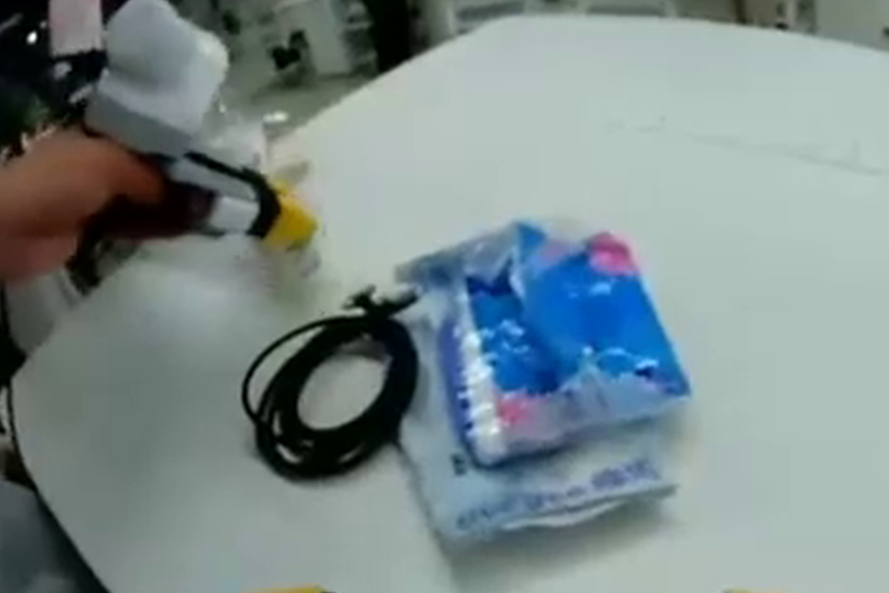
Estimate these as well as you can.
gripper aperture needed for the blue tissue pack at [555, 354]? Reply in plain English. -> It's about 12.0 cm across.
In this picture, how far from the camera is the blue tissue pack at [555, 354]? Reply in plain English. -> 24.9 cm from the camera.
